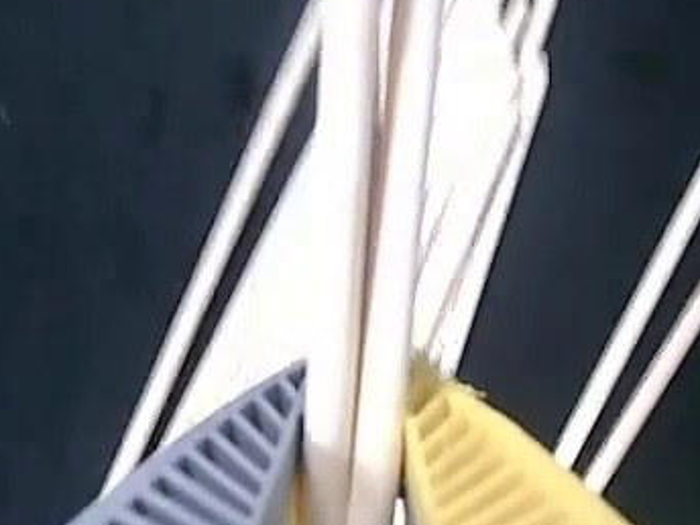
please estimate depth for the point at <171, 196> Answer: 28.6 cm
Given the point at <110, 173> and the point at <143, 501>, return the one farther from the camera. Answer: the point at <110, 173>
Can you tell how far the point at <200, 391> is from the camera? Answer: 26.9 cm
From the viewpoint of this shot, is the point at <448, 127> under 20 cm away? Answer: nope
